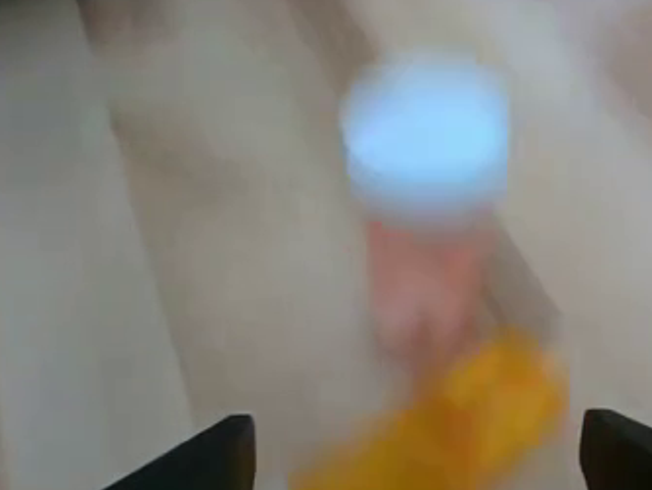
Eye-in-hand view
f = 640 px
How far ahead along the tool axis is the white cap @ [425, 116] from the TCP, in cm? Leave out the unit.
0.9

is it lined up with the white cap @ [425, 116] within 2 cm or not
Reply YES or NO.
NO

